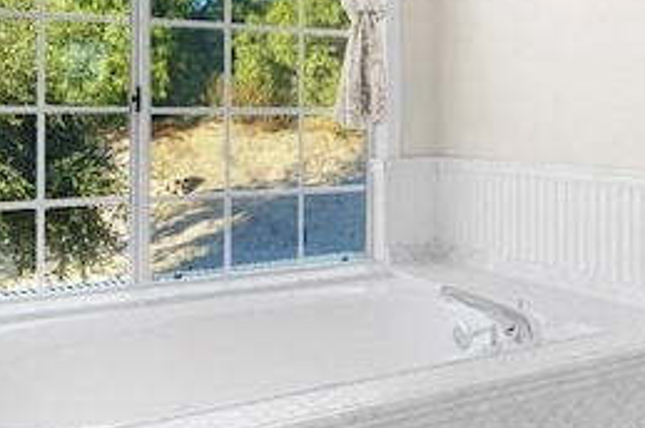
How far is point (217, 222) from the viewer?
2995mm

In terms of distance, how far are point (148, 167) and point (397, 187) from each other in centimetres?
91

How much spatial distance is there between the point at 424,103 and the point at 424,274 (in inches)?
26.0

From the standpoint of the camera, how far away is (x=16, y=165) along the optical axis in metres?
2.67

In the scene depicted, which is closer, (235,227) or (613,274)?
(613,274)

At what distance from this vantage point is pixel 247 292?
9.11 feet

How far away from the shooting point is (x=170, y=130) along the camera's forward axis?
2.86m

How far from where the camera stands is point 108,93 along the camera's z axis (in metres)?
2.75

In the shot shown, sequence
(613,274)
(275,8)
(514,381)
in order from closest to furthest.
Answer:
(514,381) → (613,274) → (275,8)

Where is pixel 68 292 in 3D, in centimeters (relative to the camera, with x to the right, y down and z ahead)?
(-77, 23, 273)

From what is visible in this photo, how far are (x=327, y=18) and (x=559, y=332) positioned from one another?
1.46m

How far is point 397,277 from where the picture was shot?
2988 millimetres

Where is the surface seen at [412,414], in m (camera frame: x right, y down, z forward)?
(0.18, 0.38, 1.74)

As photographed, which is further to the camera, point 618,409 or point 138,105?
point 138,105

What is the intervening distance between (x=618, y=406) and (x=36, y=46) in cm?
192

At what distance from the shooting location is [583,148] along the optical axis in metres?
2.60

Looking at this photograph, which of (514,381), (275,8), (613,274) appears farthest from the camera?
(275,8)

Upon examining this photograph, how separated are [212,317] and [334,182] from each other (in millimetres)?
773

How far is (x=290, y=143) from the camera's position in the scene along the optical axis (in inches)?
122

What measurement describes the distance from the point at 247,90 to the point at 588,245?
1.25 metres

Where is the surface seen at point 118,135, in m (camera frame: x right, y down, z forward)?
(-0.65, -0.26, 2.79)

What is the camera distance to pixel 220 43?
2.91m

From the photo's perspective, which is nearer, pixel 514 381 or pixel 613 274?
pixel 514 381
